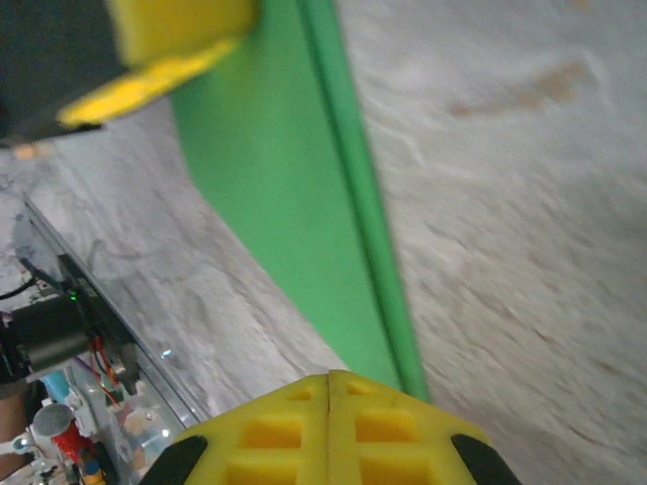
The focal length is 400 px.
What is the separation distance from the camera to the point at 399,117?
0.286 feet

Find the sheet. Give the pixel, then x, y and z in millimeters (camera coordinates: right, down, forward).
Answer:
(273,182), at (-17, -20, 127)

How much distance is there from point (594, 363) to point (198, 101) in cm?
14.4

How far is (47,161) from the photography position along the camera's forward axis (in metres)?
0.389

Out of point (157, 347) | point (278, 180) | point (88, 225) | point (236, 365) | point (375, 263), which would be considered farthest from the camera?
point (88, 225)

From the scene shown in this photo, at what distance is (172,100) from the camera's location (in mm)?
163

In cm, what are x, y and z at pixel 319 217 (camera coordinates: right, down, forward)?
(-0.1, -0.7, 11.6)

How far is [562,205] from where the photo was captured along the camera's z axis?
2.70 inches

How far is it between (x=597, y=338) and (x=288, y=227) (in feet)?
0.285

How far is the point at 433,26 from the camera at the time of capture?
0.250 ft

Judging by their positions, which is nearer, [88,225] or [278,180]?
[278,180]

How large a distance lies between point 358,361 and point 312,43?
0.090 metres

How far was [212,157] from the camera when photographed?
15.1 cm

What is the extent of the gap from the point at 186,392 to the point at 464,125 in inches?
9.88

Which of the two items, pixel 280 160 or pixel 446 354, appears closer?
pixel 446 354

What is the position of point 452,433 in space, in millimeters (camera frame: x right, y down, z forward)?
(21, 31, 63)

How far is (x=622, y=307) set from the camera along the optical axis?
2.61 inches

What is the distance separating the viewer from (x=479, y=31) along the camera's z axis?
0.070m
